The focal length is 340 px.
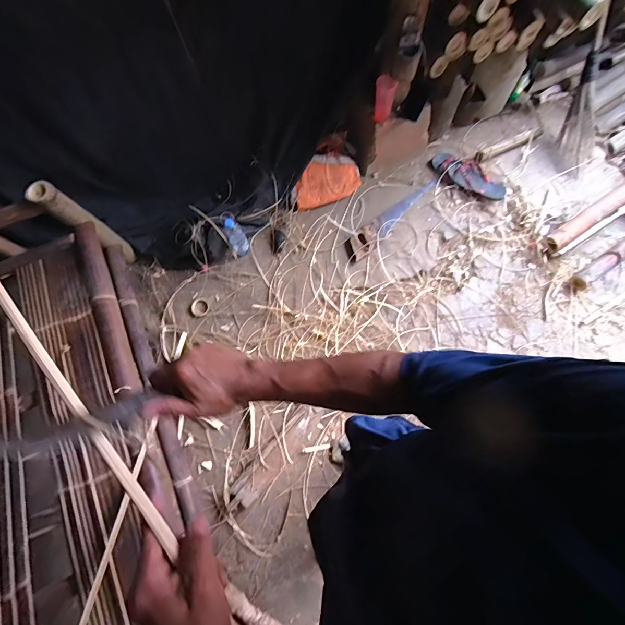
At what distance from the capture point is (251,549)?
121.0 cm

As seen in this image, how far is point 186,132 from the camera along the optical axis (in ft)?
4.53

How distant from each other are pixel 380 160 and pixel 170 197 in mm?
912

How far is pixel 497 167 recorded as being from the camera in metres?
1.46

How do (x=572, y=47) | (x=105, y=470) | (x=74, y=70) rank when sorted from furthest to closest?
(x=572, y=47) → (x=74, y=70) → (x=105, y=470)

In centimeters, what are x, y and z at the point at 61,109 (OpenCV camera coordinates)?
(-87.0, -70.2, 119.3)

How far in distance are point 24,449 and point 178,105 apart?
127.5cm

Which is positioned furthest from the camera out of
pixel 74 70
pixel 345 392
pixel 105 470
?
pixel 74 70

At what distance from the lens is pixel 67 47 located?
1.11 meters

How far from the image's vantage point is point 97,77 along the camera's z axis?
1186mm

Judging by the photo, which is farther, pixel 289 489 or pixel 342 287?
pixel 342 287

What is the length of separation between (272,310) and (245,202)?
0.49 m

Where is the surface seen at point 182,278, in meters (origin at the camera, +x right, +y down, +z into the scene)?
(-0.551, -0.143, 1.464)

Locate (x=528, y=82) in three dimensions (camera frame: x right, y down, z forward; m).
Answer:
(0.895, -0.951, 1.426)

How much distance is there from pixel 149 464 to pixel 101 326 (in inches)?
17.84

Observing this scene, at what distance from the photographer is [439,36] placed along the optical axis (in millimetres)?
1118

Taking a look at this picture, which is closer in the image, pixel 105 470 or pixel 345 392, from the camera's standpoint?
pixel 345 392

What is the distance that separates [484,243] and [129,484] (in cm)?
152.6

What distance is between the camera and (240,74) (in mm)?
1267

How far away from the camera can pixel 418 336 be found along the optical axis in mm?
1374

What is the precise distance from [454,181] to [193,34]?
112.6cm

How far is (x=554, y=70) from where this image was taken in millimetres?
1454
